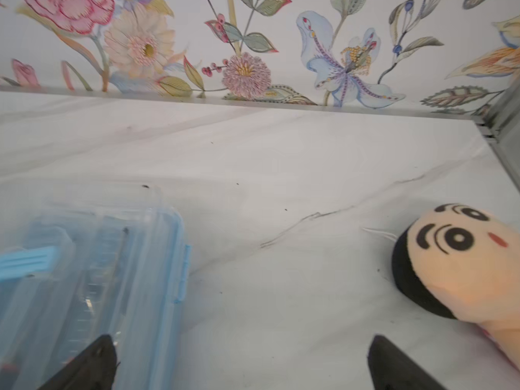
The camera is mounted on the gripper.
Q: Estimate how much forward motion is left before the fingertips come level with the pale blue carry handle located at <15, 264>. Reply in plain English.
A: Along where the gripper points, the separation between its tips and the pale blue carry handle located at <15, 264> is 3.0 in.
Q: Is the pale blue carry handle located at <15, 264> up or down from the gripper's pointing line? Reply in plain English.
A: In the gripper's frame, pointing straight at the pale blue carry handle located at <15, 264> requires the gripper to move down.
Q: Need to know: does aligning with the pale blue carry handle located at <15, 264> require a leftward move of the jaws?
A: Yep.
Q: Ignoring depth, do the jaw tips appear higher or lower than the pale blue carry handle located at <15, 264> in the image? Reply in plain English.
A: The jaw tips are lower in the image.
